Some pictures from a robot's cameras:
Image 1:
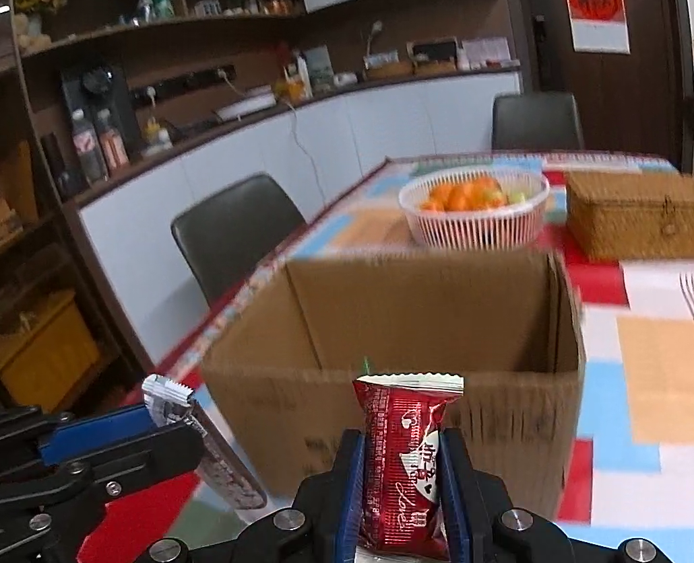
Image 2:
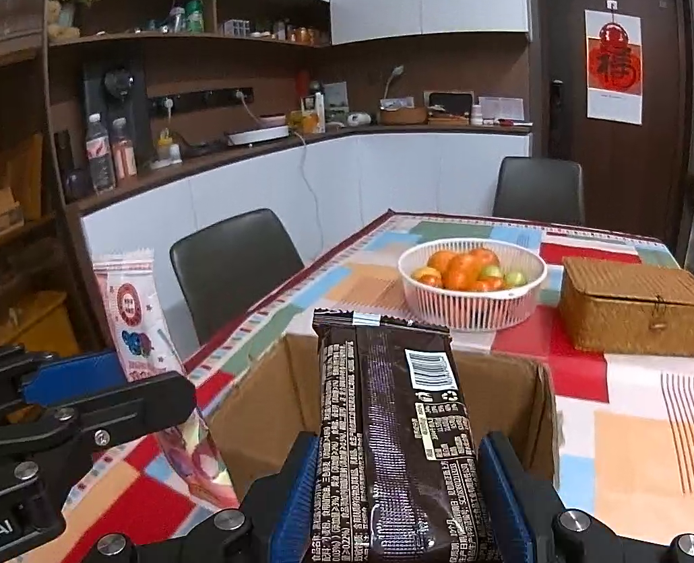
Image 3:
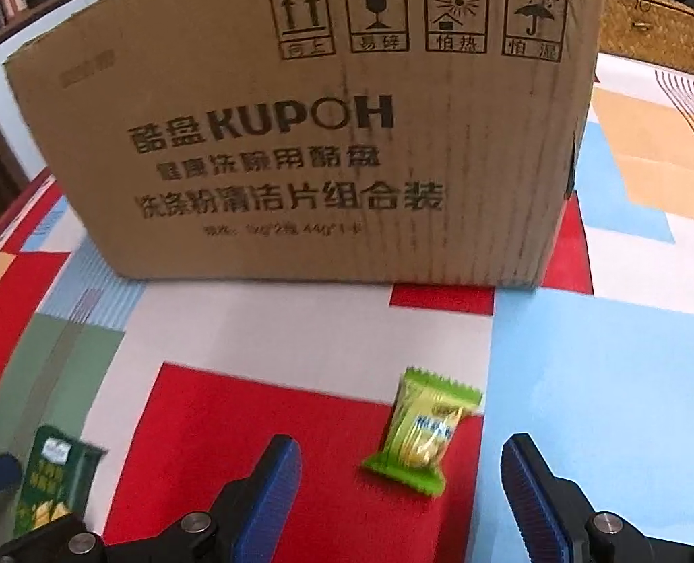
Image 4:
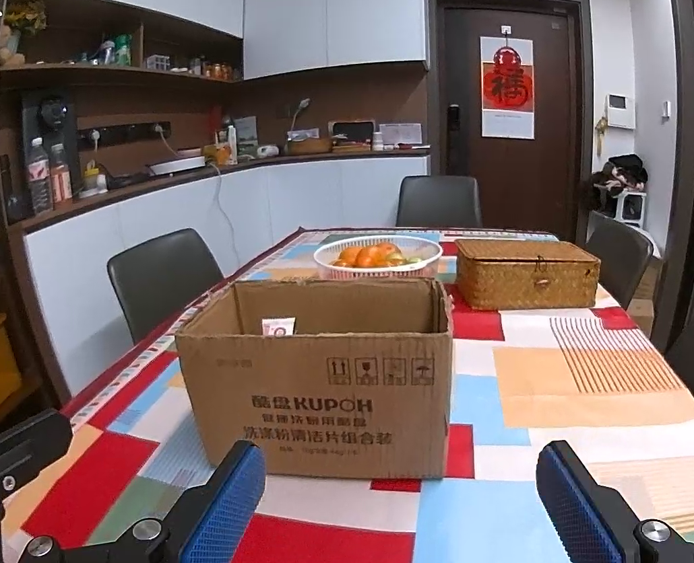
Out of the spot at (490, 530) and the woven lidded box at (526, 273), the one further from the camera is the woven lidded box at (526, 273).
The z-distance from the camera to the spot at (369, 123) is 2310 millimeters.
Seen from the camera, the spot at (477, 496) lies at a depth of 317 millimeters.
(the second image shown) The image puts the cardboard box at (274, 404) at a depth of 356 millimeters.
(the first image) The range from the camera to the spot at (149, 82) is 1460 millimeters.
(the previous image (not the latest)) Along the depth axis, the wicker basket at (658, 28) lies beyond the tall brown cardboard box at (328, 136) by 206 millimeters.
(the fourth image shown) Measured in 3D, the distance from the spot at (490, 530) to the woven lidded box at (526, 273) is 492 millimeters.
